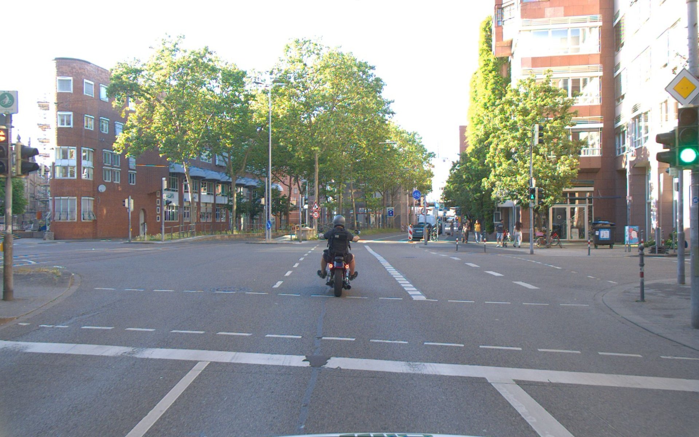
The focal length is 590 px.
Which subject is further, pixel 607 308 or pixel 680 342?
pixel 607 308

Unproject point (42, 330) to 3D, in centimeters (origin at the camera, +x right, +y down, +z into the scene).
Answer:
(-428, 151, 806)

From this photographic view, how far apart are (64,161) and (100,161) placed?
4137 millimetres

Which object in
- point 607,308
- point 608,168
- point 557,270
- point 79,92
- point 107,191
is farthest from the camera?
point 107,191

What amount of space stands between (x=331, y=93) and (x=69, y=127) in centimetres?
2769

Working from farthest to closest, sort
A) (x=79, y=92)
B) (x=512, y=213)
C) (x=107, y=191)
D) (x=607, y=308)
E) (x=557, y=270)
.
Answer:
(x=107, y=191) > (x=79, y=92) > (x=512, y=213) > (x=557, y=270) > (x=607, y=308)

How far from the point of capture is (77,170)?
60.2m

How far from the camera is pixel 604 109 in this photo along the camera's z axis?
43.0 meters

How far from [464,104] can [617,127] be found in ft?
110

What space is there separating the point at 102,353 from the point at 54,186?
197 feet

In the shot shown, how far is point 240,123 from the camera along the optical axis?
173 feet

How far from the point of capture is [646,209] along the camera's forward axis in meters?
38.3

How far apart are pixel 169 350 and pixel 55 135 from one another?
60.6 meters

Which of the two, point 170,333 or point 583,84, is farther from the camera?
point 583,84

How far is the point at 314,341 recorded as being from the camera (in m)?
7.56

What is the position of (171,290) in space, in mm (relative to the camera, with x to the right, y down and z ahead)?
(-3949, 1551, 12624)

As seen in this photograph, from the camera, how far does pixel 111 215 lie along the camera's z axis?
214 feet

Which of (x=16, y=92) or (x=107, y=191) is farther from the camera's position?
(x=107, y=191)

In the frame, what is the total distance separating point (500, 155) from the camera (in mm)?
38181

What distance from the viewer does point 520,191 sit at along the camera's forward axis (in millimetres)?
36545

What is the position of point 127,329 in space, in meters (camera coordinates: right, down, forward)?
(-3.24, 1.55, 8.36)

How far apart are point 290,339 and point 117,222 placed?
63901 mm

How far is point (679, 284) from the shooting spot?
14.0 m
